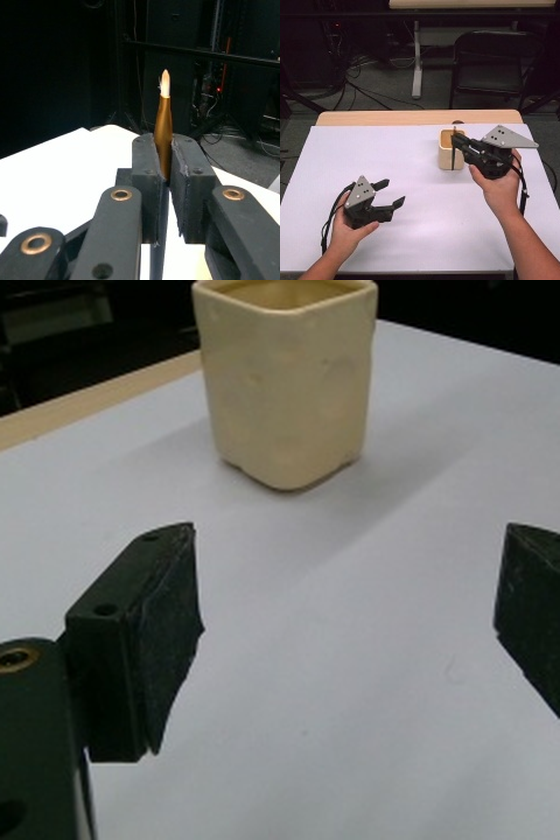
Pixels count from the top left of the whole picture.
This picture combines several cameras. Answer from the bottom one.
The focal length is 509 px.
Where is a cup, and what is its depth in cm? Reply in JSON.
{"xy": [288, 374], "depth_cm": 25.8}
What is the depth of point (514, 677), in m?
0.217
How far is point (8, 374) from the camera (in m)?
0.907
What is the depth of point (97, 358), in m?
1.048
